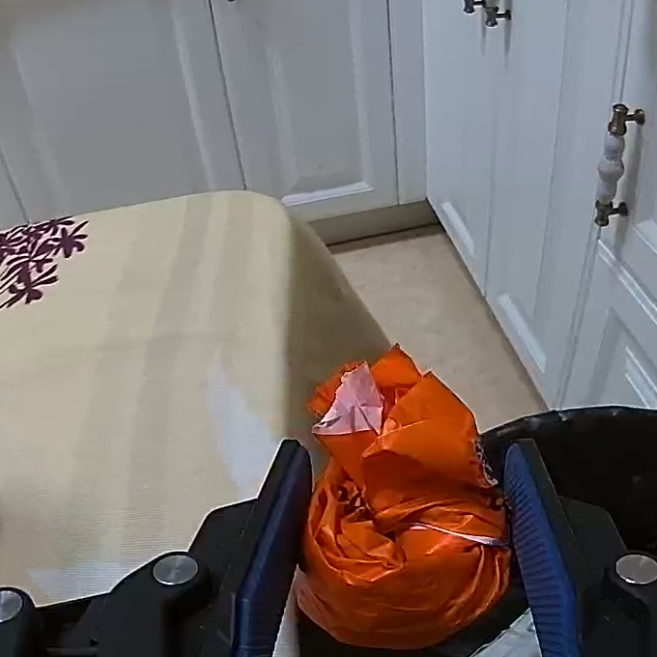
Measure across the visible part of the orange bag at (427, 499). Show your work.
Actual size ≈ 3.5 cm
Edge pixels: (314, 492), (498, 504)
Apparent size = √((498 − 314)² + (504 − 492)²) = 184 px
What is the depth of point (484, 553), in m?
0.10
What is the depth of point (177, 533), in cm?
14.1
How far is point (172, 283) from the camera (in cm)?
21.8
